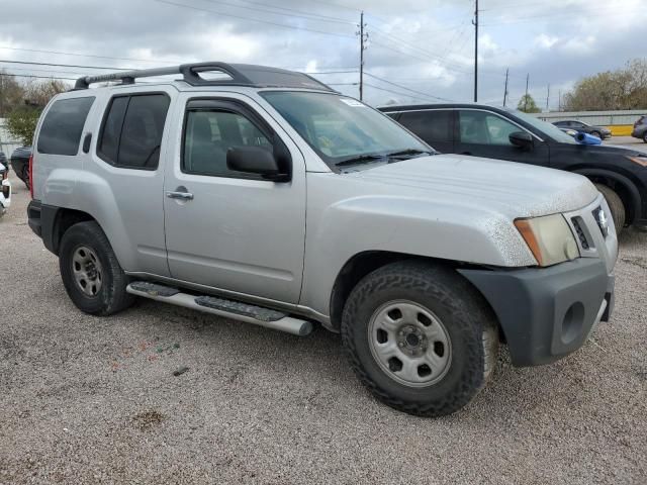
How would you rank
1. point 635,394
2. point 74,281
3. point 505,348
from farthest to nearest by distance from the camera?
point 74,281
point 505,348
point 635,394

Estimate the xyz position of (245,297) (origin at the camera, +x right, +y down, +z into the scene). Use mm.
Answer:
(-527, 370, 3709)

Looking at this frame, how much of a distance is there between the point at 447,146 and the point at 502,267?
16.5 ft

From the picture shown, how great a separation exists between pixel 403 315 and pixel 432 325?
0.16 meters

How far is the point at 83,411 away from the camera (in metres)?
3.15

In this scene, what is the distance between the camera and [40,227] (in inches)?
197

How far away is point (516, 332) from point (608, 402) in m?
0.94

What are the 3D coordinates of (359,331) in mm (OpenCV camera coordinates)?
(202, 503, 3100)

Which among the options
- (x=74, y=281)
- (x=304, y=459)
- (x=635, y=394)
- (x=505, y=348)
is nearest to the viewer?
(x=304, y=459)

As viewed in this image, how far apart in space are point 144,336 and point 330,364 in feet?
5.03

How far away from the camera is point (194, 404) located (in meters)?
3.22

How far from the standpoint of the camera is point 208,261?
3.77 m

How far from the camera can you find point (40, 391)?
11.2ft

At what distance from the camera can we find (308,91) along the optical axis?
158 inches

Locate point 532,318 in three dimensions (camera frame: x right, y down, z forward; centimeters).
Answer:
(98, 36, 259)

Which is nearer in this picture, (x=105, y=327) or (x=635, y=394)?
(x=635, y=394)

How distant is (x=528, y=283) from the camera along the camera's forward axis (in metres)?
2.57

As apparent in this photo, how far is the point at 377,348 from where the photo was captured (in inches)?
121

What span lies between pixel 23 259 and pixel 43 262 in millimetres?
412

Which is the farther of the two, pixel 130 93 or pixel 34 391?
pixel 130 93

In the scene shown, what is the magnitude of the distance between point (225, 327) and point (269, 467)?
1878mm

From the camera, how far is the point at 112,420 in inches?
120

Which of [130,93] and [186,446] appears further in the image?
[130,93]
